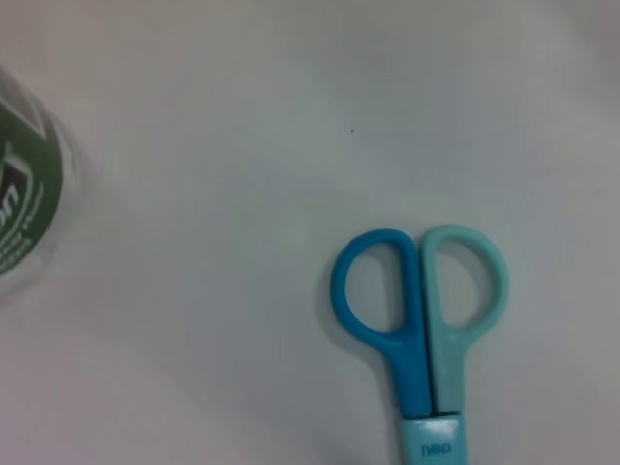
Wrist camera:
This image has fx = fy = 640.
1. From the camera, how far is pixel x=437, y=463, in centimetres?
Relative to the camera, pixel x=437, y=463 sits at a depth of 18.7 cm.
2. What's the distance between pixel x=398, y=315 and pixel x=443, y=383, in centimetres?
The actual distance between pixel x=398, y=315 and pixel x=443, y=383 is close to 2.3 cm.
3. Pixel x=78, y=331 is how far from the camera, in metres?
The distance from the camera to pixel x=78, y=331 is 0.187 m.
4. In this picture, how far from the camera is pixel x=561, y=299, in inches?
In camera coordinates, pixel x=561, y=299 has a depth of 8.0 in.
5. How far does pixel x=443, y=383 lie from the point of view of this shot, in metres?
The estimated depth of pixel x=443, y=383 from the camera is 0.190 m.
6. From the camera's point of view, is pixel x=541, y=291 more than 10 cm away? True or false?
True
